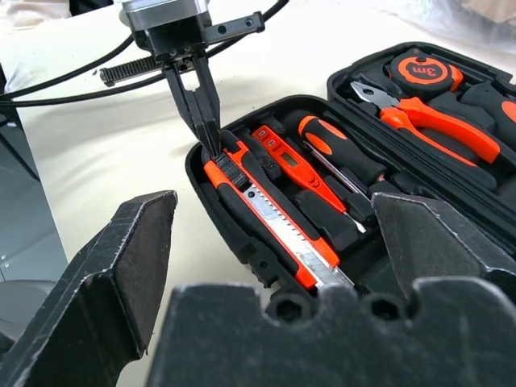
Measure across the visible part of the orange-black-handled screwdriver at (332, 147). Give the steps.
Actual size ≈ 2.4 cm
Edge pixels: (325, 157), (343, 134)
Size in pixels = sqrt((343 - 325)^2 + (157 - 134)^2) = 29 px
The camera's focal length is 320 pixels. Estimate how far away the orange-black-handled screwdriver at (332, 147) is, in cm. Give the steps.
Depth = focal length * actual size / size in pixels = 320 * 2.4 / 29 = 26.5 cm
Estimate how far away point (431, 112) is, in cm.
25.8
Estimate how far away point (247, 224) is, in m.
0.214
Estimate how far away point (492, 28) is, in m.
0.339
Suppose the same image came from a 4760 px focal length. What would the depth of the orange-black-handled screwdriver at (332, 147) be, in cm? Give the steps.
Depth = focal length * actual size / size in pixels = 4760 * 2.4 / 29 = 393.9 cm
